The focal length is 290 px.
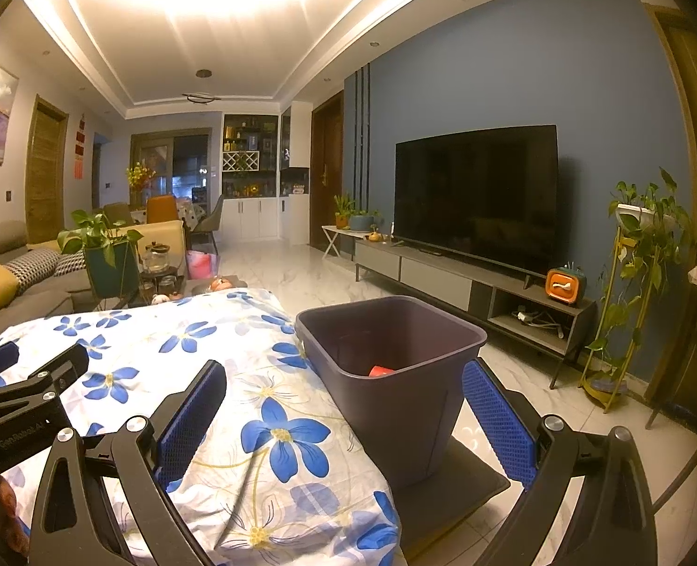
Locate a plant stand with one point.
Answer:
[639,318]

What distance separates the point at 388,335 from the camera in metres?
0.505

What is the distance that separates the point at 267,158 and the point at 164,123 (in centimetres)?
203.4

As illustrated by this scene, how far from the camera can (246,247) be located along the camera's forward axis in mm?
4176

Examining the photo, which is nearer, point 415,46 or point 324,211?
point 415,46

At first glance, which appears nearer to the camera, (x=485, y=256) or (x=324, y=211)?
(x=485, y=256)

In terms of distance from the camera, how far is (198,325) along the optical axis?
1.260 ft

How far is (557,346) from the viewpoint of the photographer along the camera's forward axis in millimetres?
944

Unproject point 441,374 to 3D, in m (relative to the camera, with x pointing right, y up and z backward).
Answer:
(0.100, -0.098, -0.288)

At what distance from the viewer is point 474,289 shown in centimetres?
138.4

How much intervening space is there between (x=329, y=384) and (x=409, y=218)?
207.9 centimetres

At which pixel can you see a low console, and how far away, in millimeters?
(437, 279), 1646 millimeters

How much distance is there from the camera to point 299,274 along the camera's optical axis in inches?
111.25

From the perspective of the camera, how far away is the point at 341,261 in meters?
3.376

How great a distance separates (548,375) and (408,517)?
1120 mm

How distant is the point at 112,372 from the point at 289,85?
182.06 inches

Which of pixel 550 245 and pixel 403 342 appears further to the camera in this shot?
pixel 550 245

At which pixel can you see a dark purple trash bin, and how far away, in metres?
[392,380], 0.257 metres

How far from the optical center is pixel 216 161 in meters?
4.299

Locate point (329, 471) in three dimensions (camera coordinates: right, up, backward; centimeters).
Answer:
(-1.6, -16.2, -20.9)
